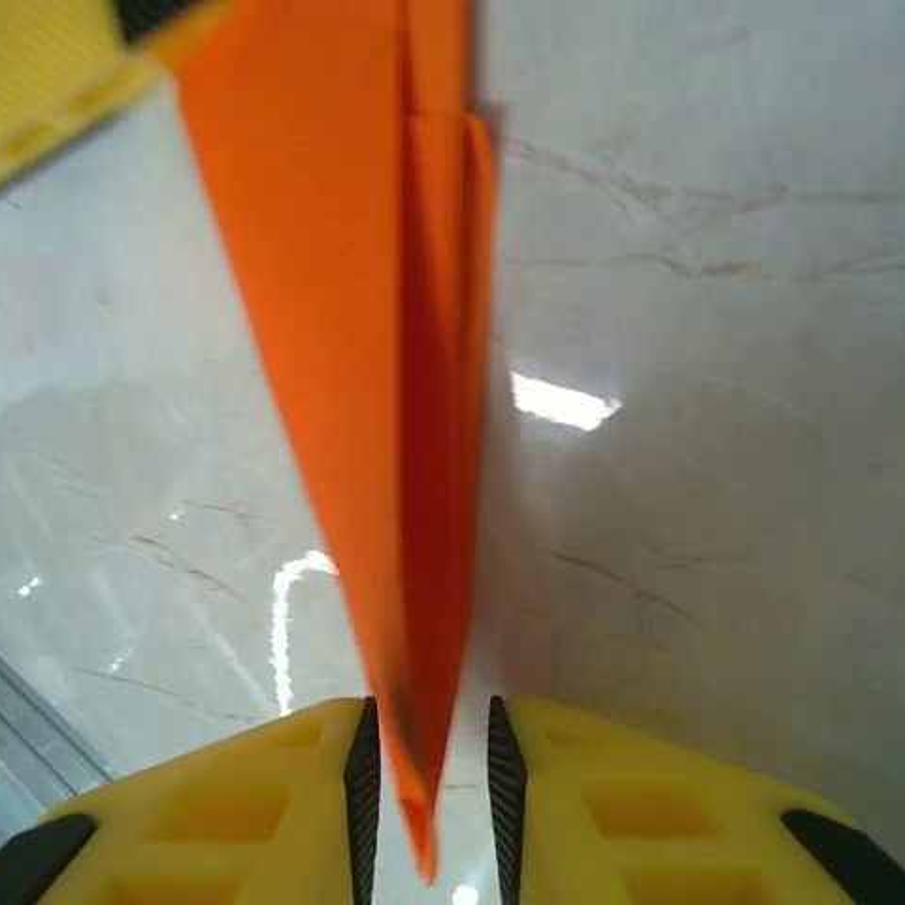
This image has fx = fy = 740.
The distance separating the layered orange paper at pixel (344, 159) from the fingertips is 6.9 centimeters.
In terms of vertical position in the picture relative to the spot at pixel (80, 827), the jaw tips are further up.
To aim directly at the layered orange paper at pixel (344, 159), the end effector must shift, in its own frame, up.
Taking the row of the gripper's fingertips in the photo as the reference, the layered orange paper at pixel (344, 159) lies above it.
